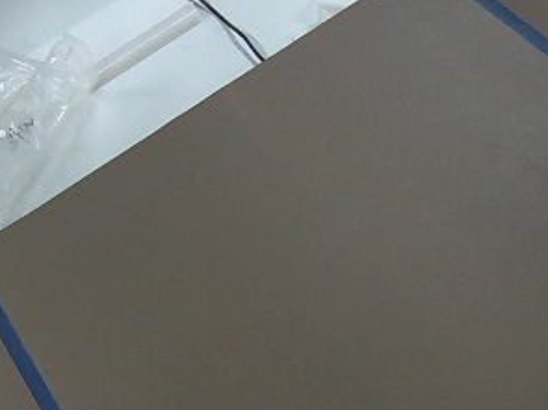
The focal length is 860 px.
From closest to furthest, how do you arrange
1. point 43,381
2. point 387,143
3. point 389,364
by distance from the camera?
point 389,364 → point 43,381 → point 387,143

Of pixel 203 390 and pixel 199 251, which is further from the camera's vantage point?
pixel 199 251

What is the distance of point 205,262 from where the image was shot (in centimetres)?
55.5

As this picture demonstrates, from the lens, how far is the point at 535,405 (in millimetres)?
454

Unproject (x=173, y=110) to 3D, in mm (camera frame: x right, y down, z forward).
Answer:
(-88, -82, 783)

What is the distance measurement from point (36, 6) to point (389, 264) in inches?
21.27

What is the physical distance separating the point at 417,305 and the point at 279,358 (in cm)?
8.7

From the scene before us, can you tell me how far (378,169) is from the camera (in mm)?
567

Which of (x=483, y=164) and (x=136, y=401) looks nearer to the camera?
(x=136, y=401)

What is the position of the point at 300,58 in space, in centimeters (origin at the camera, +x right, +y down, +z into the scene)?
(1.9, -10.5, 63.6)

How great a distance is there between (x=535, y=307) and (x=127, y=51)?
0.496 metres

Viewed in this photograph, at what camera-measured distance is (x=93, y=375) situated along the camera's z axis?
0.525m

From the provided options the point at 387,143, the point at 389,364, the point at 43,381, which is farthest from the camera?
the point at 387,143

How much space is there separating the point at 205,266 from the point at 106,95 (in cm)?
30.9

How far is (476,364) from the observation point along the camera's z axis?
18.73 inches

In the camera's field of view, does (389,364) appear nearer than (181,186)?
Yes

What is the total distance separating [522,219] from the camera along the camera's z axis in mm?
522

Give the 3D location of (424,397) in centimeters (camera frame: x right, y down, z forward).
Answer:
(8.4, 10.8, 47.1)

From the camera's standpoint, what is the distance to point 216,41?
820 millimetres

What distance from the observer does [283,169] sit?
0.583 meters

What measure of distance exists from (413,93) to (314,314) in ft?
0.584

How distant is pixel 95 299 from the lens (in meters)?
0.557

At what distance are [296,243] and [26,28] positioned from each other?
1.537 feet
